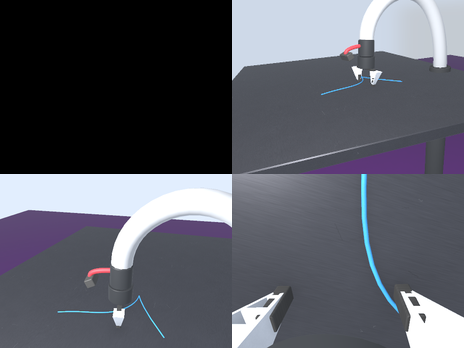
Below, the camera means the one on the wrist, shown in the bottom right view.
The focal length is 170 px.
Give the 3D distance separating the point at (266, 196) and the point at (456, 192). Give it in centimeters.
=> That's roughly 11.5 centimeters.
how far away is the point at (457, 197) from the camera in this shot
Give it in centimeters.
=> Looks like 10.0 centimeters.
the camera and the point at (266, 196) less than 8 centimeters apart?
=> nope
